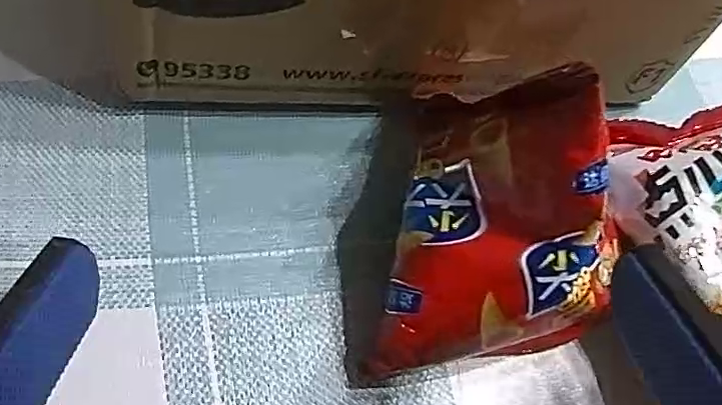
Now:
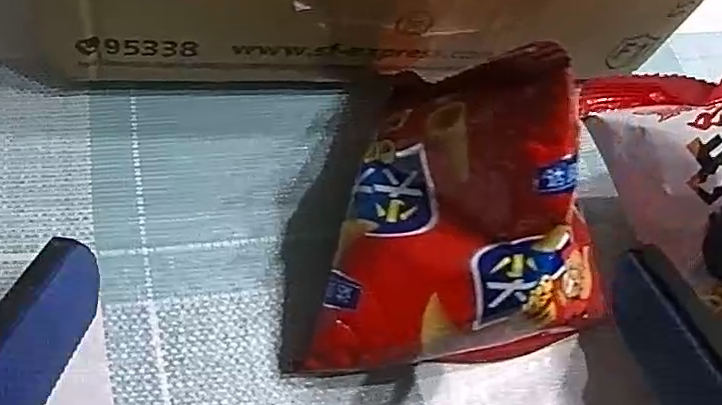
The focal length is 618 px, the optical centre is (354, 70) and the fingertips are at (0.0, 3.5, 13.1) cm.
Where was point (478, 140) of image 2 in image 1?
[518, 152]
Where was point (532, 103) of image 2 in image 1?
[567, 116]
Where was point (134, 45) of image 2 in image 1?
[191, 68]
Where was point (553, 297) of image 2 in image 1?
[592, 287]
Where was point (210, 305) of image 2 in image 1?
[259, 309]
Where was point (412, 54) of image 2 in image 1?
[447, 79]
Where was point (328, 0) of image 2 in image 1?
[372, 28]
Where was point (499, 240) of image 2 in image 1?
[543, 238]
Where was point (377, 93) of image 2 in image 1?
[409, 116]
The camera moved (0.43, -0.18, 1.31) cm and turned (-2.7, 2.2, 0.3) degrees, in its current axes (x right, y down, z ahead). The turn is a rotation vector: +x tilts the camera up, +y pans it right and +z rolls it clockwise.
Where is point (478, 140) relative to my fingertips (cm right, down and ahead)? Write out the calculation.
In image 1: (518, 152)
Lens distortion: too large to triangulate
Depth by eye ≈ 13.7 cm
Right of the camera = (x − centre x) × depth / focal length = (478 − 354) × 13.7 / 618 = 2.7 cm
Down from the camera = (y − centre y) × depth / focal length = (140 − 70) × 13.7 / 618 = 1.6 cm
From the fingertips = (right, down, depth) − fingertips = (2.7, 1.6, 13.7) − (0.0, 3.5, 13.1) = (2.7, -1.9, 0.6) cm
Between the fingers? maybe
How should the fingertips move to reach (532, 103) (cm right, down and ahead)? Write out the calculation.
In image 1: (567, 116)
Lens distortion: too large to triangulate
Depth by eye ≈ 13.4 cm
Right of the camera = (x − centre x) × depth / focal length = (532 − 354) × 13.4 / 618 = 3.9 cm
Down from the camera = (y − centre y) × depth / focal length = (103 − 70) × 13.4 / 618 = 0.7 cm
From the fingertips = (right, down, depth) − fingertips = (3.9, 0.7, 13.4) − (0.0, 3.5, 13.1) = (3.9, -2.8, 0.3) cm
Between the fingers? no
